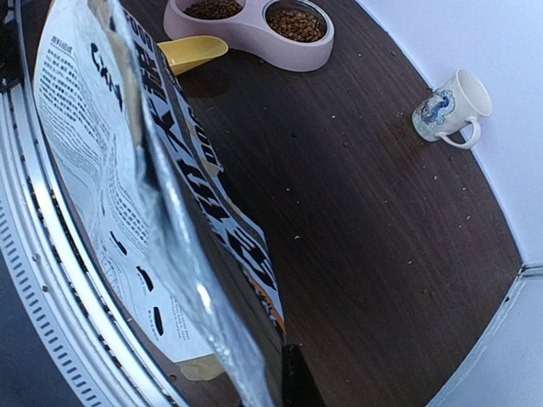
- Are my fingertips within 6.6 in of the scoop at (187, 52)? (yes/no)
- No.
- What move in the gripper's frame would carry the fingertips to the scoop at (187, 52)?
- Left by 5.1 in, up by 5.4 in, forward by 14.0 in.
